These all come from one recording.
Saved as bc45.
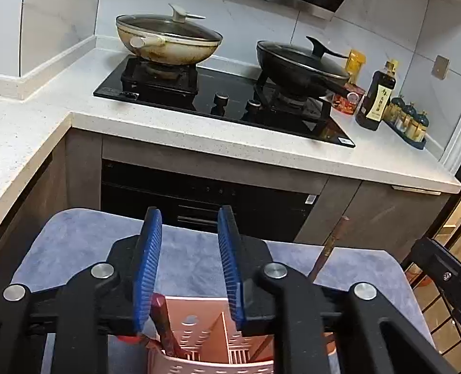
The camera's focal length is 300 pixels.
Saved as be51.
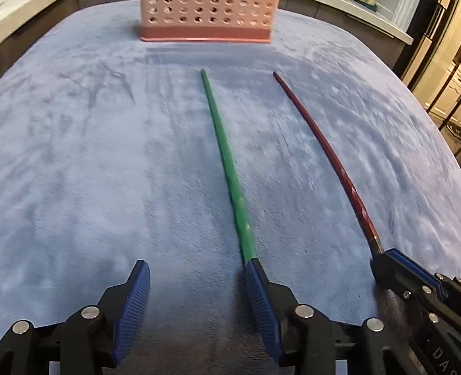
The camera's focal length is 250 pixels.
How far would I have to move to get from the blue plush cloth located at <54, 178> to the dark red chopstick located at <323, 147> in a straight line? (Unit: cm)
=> 21.5 cm
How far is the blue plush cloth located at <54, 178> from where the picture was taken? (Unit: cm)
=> 14.2 cm
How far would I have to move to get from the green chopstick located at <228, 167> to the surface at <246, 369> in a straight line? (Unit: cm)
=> 12.6 cm
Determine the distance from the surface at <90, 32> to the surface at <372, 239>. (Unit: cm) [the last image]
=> 43.9 cm
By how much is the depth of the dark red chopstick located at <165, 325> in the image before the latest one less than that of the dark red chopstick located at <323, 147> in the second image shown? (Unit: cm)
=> 3.7 cm
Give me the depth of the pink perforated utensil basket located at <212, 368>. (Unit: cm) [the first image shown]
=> 21.6 cm
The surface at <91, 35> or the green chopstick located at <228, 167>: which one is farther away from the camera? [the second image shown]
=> the surface at <91, 35>
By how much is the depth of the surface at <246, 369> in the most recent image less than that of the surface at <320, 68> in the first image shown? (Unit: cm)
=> 66.5 cm
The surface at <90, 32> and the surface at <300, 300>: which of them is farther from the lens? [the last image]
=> the surface at <90, 32>
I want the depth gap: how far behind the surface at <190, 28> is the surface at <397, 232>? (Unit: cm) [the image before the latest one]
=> 26.2 cm
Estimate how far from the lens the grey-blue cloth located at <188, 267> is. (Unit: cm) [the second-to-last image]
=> 44.3 cm
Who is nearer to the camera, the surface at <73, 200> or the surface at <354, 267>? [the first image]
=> the surface at <354, 267>
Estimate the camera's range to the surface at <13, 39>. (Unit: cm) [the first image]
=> 46.0 cm
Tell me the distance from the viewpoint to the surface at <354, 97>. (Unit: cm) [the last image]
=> 26.8 cm
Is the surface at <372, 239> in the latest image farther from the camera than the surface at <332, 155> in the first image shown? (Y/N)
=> N
